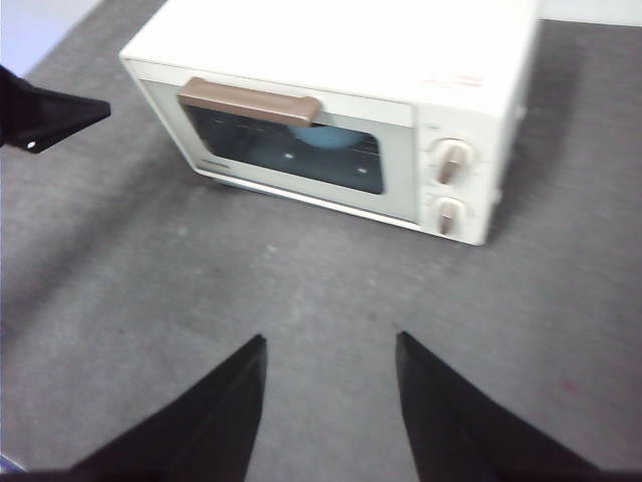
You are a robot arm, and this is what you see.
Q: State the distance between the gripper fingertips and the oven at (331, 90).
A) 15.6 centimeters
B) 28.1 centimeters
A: B
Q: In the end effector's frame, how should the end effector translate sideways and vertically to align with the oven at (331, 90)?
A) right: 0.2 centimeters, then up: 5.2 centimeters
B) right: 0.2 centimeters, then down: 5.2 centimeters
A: A
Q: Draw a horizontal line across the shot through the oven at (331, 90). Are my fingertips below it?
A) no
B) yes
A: B
